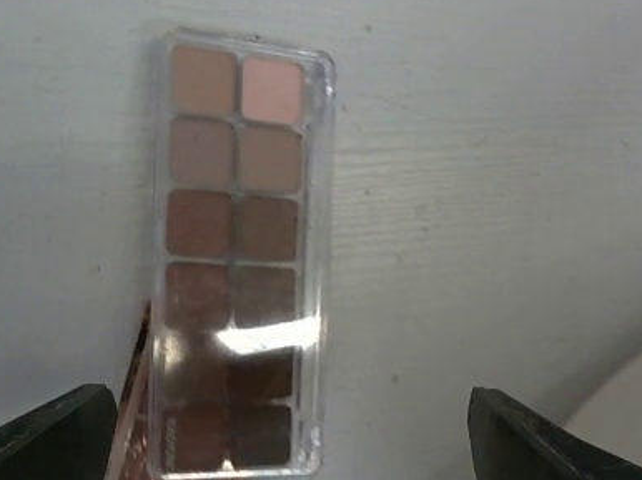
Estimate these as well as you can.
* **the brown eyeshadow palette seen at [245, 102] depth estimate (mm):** 193
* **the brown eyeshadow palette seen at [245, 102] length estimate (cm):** 13.1
